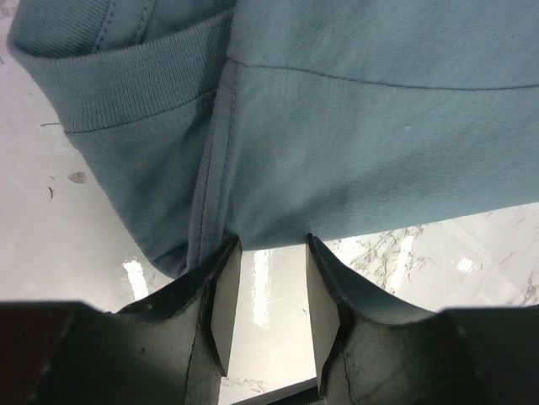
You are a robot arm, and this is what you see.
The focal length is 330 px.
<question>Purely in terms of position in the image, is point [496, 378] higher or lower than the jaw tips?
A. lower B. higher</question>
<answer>A</answer>
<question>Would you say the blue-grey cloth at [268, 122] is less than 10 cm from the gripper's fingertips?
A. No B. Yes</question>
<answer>B</answer>
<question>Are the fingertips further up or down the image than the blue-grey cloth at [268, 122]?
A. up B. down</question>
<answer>B</answer>
